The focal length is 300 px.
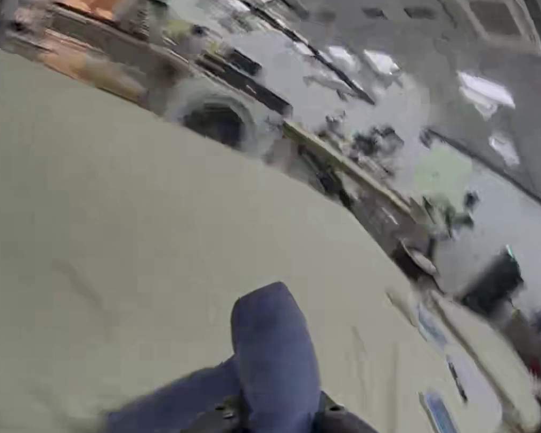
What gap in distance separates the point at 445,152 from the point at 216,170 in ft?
18.864

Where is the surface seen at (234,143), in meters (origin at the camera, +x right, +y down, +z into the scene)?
(-0.203, -0.421, 1.698)

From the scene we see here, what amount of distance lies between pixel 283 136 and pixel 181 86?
0.651m

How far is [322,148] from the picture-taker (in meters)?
1.843

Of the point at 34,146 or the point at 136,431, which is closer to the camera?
the point at 136,431

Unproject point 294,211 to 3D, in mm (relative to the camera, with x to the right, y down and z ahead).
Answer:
(72, -17, 918)

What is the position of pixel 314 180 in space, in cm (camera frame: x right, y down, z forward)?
(75.8, -62.0, 516.7)

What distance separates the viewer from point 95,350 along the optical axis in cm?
22.0

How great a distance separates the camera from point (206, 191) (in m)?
0.662

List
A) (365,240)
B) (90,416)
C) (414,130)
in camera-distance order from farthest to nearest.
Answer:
(414,130), (365,240), (90,416)

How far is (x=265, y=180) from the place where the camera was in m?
1.029

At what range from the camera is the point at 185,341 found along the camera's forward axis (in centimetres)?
29.2

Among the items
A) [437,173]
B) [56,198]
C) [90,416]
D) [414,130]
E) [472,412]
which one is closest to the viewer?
[90,416]

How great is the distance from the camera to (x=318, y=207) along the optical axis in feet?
3.749

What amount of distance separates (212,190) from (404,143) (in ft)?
24.021

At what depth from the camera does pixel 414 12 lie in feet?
21.320

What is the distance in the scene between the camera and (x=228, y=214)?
62.4 cm

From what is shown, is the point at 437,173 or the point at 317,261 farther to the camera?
the point at 437,173

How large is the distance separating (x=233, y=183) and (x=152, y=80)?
1.179 meters

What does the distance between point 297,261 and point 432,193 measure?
513.4cm

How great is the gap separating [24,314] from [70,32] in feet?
5.378

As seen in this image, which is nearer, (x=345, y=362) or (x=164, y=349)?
(x=164, y=349)

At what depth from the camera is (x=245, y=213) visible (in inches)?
26.80
